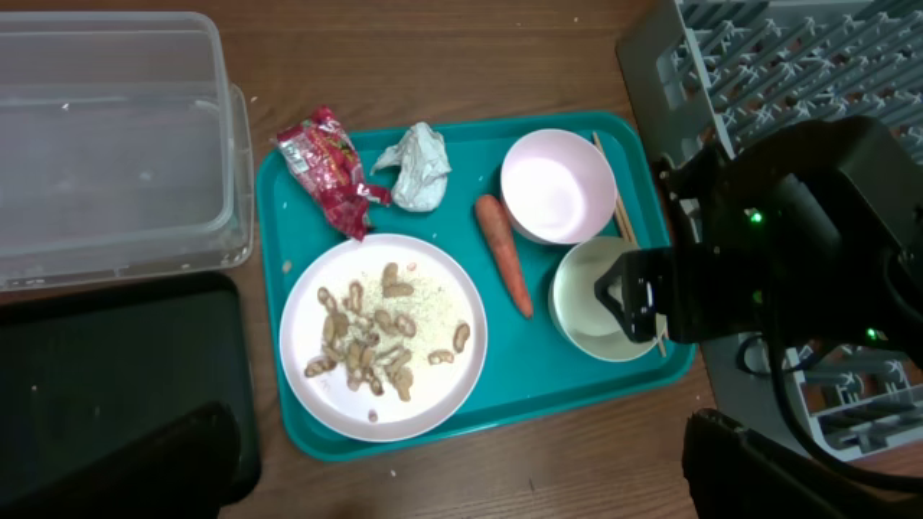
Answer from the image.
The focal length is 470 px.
Operator: Wiping the photo from its left edge toward its right edge, which gets reached sooner, the carrot at [488, 209] or the red wrapper at [315, 146]?
A: the carrot
B: the red wrapper
Robot: B
Operator: Suppose wrapping paper unrolled sideways across the frame reached the carrot at [488, 209] first and the red wrapper at [315, 146] second. Which edge, right or left, did it start at?
A: left
B: right
Robot: B
